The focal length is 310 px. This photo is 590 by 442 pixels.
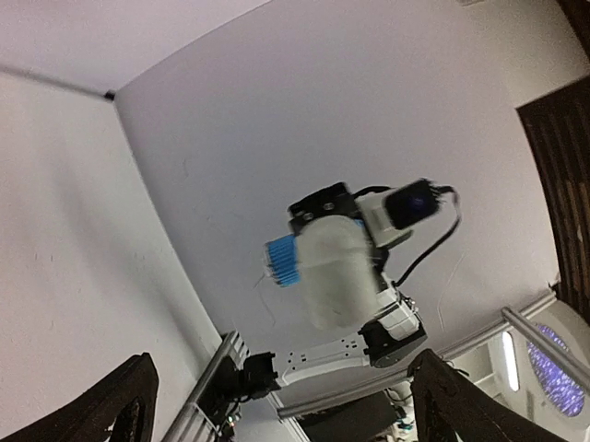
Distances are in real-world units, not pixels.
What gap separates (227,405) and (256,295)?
291mm

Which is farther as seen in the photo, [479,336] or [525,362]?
[525,362]

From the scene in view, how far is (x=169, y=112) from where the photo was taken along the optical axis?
0.75m

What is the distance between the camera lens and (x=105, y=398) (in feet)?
0.20

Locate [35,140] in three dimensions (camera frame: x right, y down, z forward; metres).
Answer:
(-0.445, -0.132, 0.419)

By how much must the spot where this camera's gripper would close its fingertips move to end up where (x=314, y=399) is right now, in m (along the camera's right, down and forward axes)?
(0.079, 0.482, 0.710)

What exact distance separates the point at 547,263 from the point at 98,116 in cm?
125.7

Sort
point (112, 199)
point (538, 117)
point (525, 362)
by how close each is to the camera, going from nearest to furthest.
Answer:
1. point (112, 199)
2. point (538, 117)
3. point (525, 362)

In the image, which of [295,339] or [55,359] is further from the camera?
[295,339]

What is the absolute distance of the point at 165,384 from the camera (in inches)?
19.50

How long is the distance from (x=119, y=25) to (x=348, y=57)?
0.53 metres

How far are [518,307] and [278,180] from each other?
0.76 metres

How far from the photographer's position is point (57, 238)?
0.41m

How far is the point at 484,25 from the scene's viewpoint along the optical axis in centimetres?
107.1

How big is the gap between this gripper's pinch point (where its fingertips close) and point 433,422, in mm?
51

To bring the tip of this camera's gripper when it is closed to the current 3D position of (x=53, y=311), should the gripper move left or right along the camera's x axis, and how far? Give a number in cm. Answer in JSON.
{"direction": "left", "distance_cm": 33.4}

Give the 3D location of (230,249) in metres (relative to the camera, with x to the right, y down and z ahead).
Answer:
(-0.141, 0.084, 0.775)

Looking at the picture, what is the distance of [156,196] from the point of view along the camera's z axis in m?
0.78

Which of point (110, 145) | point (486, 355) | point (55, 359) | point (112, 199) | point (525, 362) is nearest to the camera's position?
point (55, 359)

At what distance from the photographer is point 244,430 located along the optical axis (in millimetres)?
620

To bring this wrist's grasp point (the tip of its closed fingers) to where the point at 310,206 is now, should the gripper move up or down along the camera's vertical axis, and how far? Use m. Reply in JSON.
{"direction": "up", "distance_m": 0.060}

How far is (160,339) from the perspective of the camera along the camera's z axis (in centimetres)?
55.0

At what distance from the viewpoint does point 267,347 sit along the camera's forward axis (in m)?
0.80

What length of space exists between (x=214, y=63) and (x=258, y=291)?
0.59 meters

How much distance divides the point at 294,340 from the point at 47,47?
0.90 m

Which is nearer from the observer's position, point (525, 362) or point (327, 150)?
point (327, 150)

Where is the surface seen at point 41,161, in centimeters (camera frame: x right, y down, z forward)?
(-42.6, -9.3, 42.2)
